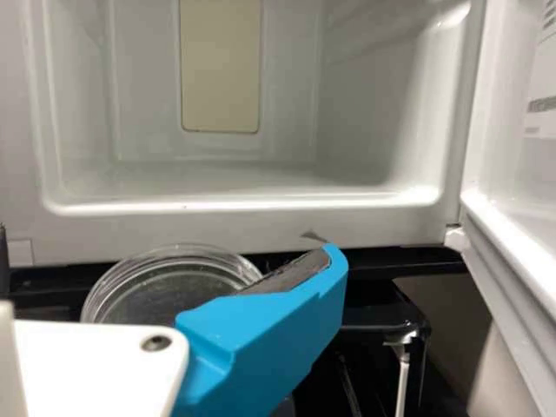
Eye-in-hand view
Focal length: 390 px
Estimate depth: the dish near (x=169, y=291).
The depth is 23 cm.
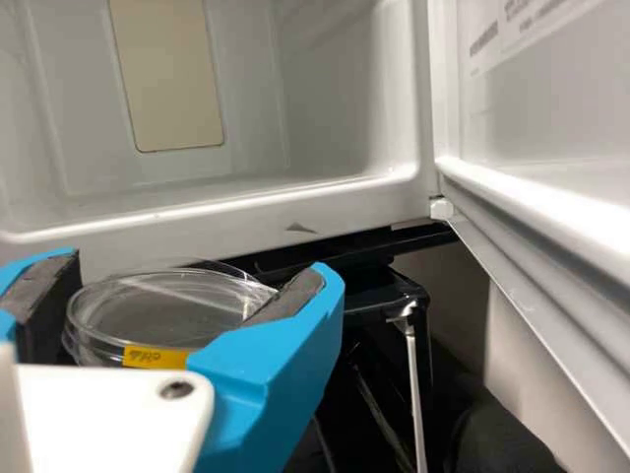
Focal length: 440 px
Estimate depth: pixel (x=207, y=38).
The depth is 51 cm.
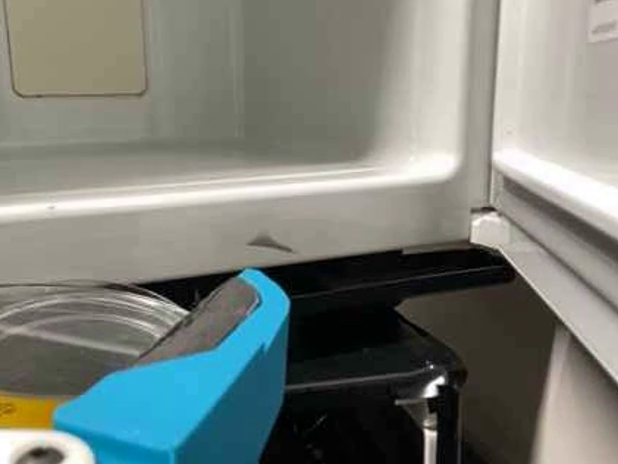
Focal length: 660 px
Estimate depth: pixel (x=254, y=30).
The depth is 52 cm.
